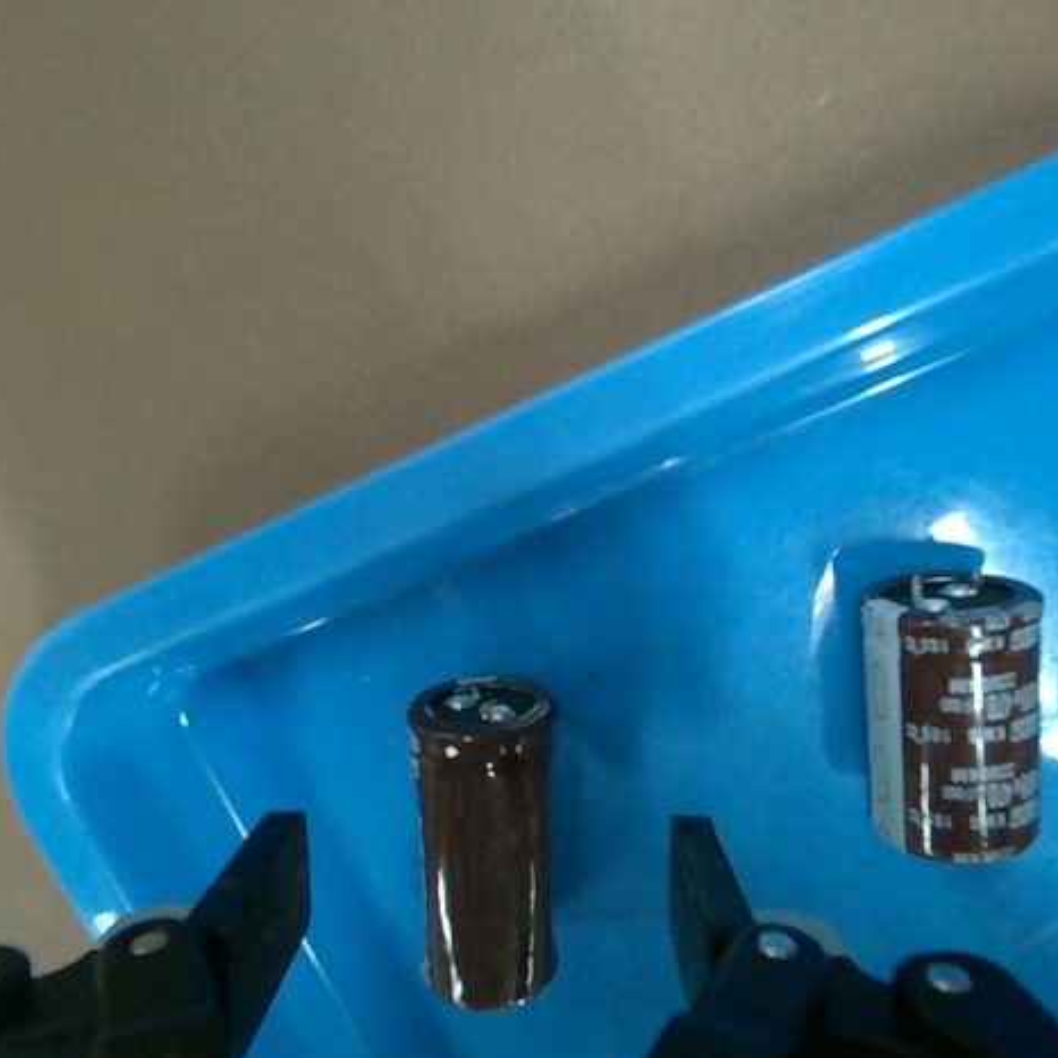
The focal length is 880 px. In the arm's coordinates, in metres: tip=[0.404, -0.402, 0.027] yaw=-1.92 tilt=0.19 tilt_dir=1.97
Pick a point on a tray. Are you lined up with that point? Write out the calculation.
Tray: pixel (557, 455)
Going straight down, the gripper lands at: (491, 870)
Offset right in the picture ≈ 0.016 m
Offset up in the picture ≈ 0.080 m
Picture right, in the arm's axes = (cos(yaw), sin(yaw)) = (cos(-1.92), sin(-1.92)) = (-0.342, -0.940)
Picture up, in the arm's axes = (-sin(yaw), cos(yaw)) = (0.940, -0.342)
Move = offset right × picture right + offset up × picture up = 0.016 × (-0.342, -0.940) + 0.080 × (0.940, -0.342) = (0.070, -0.042) m
New position = tip + move = (0.404, -0.402) + (0.070, -0.042) = (0.474, -0.444) m
Length of the move = √(0.070² + (-0.042)²) = 0.082 m
Lined up (within 0.02 m)? 0.082 ≥ 0.02, so no
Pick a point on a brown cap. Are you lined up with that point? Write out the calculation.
Brown cap: pixel (486, 834)
Going straight down, the gripper lands at: (491, 870)
Offset right in the picture ≈ -0.001 m
Offset up in the picture ≈ 0.007 m
Picture right, in the arm's axes = (cos(yaw), sin(yaw)) = (cos(-1.92), sin(-1.92)) = (-0.342, -0.940)
Picture up, in the arm's axes = (-sin(yaw), cos(yaw)) = (0.940, -0.342)
Move = offset right × picture right + offset up × picture up = -0.001 × (-0.342, -0.940) + 0.007 × (0.940, -0.342) = (0.007, -0.001) m
New position = tip + move = (0.404, -0.402) + (0.007, -0.001) = (0.411, -0.403) m
Length of the move = √(0.007² + (-0.001)²) = 0.007 m
Lined up (within 0.02 m)? 0.007 < 0.02, so yes
